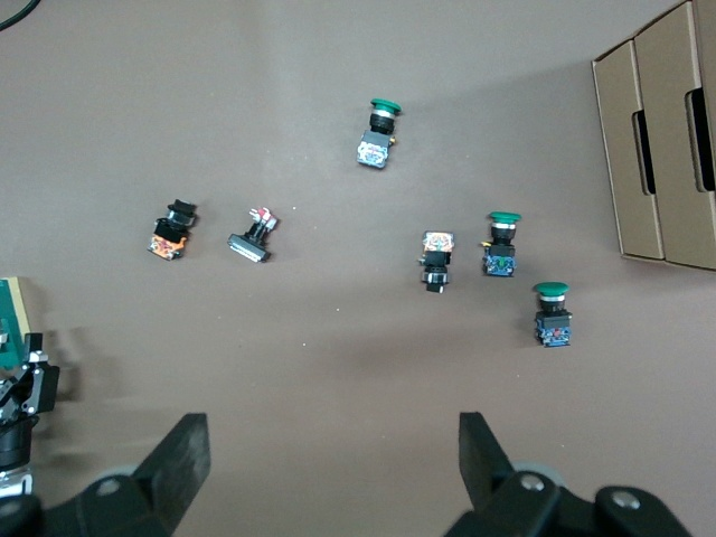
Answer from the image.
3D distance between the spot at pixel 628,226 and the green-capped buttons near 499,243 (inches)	6.0
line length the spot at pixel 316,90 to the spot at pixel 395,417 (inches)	17.4
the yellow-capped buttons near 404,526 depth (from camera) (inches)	Not in this picture
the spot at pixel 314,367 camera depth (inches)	23.2
